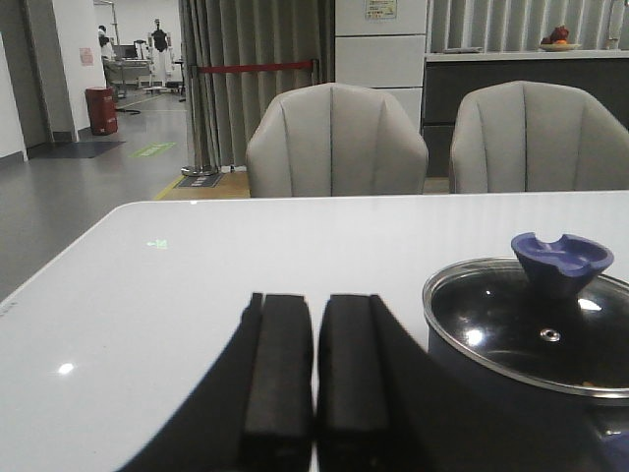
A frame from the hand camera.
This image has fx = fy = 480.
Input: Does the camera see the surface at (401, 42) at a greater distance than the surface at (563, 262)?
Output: yes
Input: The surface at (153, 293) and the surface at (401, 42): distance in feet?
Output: 9.2
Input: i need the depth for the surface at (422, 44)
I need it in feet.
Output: 9.9
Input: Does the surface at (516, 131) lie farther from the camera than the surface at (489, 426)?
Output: yes
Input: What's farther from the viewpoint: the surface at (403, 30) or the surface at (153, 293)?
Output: surface at (403, 30)
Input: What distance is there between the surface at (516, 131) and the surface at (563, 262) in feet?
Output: 3.6
